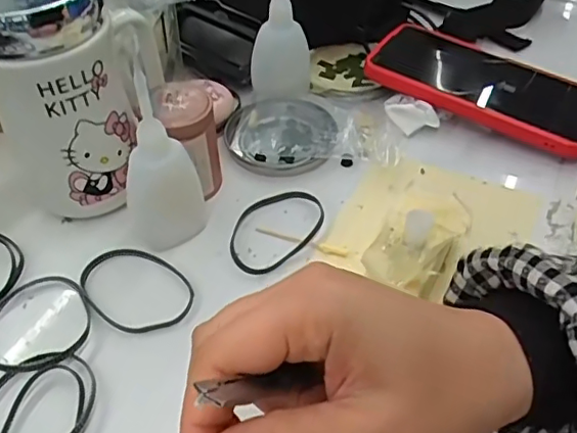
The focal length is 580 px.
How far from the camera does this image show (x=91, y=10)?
30.8 centimetres

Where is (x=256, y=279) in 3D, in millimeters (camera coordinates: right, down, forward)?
(-19, 36, 336)

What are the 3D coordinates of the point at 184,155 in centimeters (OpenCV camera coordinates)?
(-5.9, -3.4, 32.9)

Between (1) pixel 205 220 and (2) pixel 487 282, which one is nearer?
(2) pixel 487 282

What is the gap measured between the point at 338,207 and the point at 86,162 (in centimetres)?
15.6

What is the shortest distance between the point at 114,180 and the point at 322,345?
0.701ft

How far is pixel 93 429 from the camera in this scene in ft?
0.90

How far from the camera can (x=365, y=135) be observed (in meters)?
0.41

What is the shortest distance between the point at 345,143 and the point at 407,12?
7.15 inches

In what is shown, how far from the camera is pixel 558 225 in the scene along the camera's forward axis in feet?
1.19

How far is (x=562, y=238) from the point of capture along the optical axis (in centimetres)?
35.5

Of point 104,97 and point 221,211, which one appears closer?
point 104,97

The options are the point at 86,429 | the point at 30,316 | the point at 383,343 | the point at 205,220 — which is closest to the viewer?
the point at 383,343

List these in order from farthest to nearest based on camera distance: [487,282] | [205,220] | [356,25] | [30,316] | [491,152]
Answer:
[356,25], [491,152], [205,220], [30,316], [487,282]

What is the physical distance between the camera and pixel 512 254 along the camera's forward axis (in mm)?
229

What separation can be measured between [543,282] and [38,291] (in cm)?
26.5

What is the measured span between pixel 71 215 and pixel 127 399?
136 millimetres

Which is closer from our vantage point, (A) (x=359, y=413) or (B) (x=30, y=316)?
(A) (x=359, y=413)

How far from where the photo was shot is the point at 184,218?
347 mm

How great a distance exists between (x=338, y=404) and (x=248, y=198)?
21.0 cm

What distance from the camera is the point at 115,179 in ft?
1.16

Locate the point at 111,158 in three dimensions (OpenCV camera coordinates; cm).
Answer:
(-10.5, -3.4, 34.4)

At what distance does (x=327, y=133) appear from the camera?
410 mm
